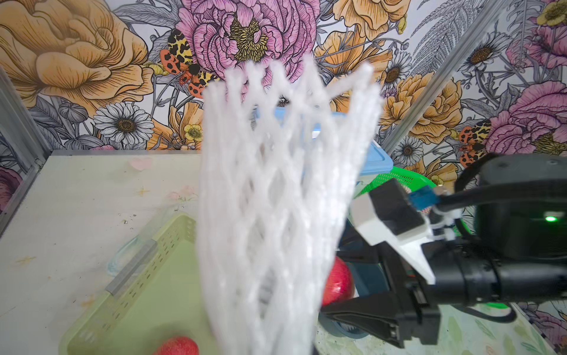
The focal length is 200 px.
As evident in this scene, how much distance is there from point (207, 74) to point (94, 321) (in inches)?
18.83

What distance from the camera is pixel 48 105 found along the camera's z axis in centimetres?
42.6

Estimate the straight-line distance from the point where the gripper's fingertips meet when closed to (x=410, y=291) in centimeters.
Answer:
15.3

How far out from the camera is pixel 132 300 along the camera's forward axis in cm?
31.3

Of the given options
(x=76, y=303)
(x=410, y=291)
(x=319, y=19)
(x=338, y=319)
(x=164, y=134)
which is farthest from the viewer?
(x=164, y=134)

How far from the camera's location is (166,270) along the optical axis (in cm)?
36.7

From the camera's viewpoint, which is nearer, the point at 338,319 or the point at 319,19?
the point at 338,319

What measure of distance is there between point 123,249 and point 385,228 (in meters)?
0.444

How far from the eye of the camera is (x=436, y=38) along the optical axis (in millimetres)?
648

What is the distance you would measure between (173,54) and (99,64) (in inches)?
5.70

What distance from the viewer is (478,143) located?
0.662 metres

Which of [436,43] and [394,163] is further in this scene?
[394,163]

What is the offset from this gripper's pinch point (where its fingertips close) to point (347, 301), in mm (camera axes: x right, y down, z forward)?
(71, 73, 108)

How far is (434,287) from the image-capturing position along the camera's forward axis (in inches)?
7.17

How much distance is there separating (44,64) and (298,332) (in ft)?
1.991

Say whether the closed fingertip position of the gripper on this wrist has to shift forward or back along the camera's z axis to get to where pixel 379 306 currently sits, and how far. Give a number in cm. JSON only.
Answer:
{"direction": "forward", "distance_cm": 8.3}

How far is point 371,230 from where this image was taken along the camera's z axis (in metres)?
0.160

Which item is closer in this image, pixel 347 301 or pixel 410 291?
pixel 410 291

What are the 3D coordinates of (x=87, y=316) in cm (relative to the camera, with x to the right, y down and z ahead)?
(-23.1, 16.5, 24.2)

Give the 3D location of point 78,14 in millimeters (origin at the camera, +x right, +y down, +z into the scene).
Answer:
(-358, -265, 357)

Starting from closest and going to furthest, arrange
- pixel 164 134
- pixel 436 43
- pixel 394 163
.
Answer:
1. pixel 164 134
2. pixel 436 43
3. pixel 394 163

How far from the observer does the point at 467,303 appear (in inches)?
7.15

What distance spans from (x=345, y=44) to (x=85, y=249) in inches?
29.48

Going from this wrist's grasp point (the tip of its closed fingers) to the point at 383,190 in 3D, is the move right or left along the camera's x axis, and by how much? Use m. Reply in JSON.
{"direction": "right", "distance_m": 0.088}

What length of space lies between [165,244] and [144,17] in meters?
0.410

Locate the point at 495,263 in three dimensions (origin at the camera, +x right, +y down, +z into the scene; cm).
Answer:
(19.2, 7.6, 17.5)

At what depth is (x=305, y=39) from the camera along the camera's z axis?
0.525 metres
